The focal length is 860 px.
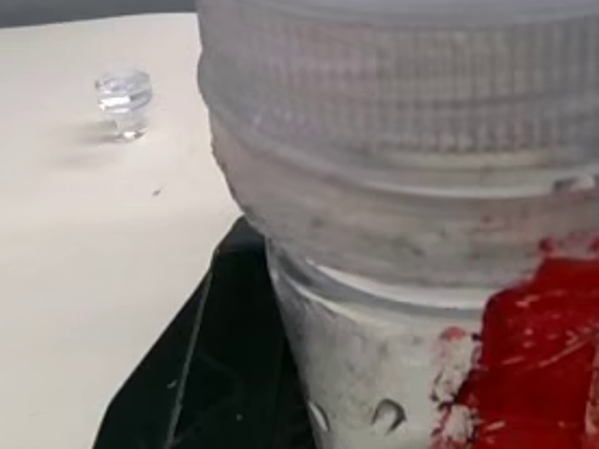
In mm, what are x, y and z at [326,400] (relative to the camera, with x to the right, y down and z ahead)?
(2, 13, 66)

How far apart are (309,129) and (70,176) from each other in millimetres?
390

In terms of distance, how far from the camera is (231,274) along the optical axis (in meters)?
0.07

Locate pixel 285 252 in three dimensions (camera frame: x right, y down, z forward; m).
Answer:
(-0.001, 0.002, 0.062)

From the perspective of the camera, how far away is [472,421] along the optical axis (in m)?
0.06

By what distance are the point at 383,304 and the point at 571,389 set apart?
0.01 m

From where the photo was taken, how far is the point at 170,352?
66 millimetres

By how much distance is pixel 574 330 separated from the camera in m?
0.06

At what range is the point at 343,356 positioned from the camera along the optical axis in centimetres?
6.2

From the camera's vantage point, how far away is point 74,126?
1.545 ft

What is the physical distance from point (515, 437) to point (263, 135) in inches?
1.07

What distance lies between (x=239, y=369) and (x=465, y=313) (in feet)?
0.06

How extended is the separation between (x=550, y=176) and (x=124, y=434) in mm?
35

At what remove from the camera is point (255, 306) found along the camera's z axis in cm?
6.8

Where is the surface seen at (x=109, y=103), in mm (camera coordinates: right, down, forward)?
(-98, -64, 451)

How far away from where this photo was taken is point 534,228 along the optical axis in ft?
0.17

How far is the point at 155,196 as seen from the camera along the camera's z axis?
405mm
